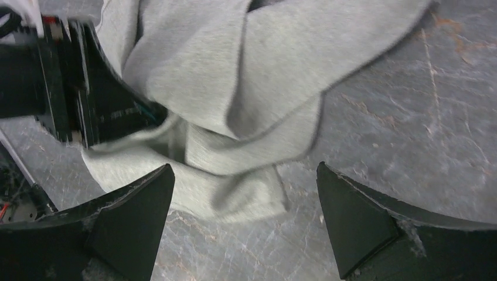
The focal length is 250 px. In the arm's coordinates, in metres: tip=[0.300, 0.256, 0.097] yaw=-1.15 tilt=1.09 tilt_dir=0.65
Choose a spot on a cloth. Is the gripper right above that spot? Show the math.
Cloth: pixel (234, 88)
Spot straight below the gripper: (284, 173)
Error right in the picture ≈ -0.037 m
Error up in the picture ≈ 0.077 m
Picture right, in the arm's axes = (cos(yaw), sin(yaw)) = (cos(-1.15), sin(-1.15)) = (0.408, -0.913)
Picture up, in the arm's axes = (-sin(yaw), cos(yaw)) = (0.913, 0.408)
Move = error right × picture right + error up × picture up = -0.037 × (0.408, -0.913) + 0.077 × (0.913, 0.408) = (0.055, 0.065) m
Target = tip + move = (0.300, 0.256) + (0.055, 0.065) = (0.355, 0.321) m
Length of the move = √(0.055² + 0.065²) = 0.085 m
Lined up (within 0.02 m)? 0.085 ≥ 0.02, so no
